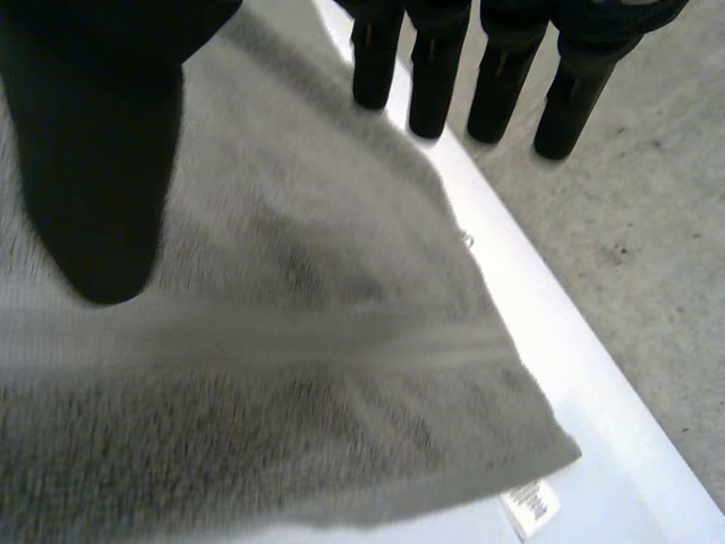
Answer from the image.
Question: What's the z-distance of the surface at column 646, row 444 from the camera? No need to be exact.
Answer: 42cm.

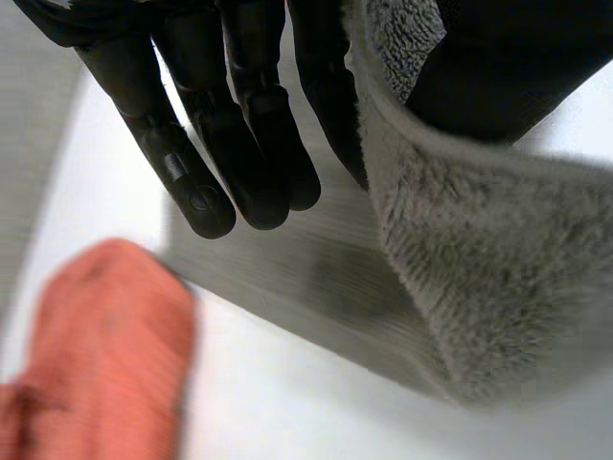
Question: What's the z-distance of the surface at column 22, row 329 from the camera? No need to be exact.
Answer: 55cm.

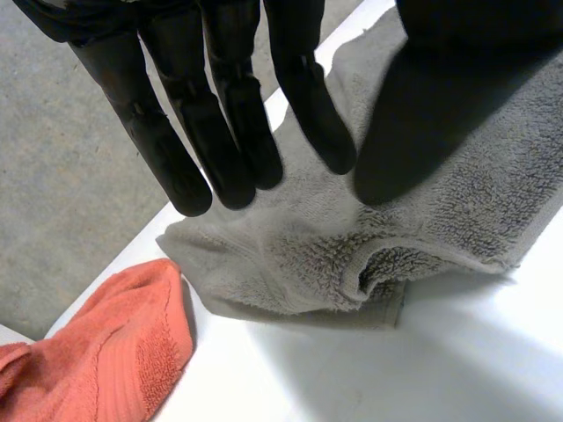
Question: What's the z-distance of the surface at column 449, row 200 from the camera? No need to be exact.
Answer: 19cm.

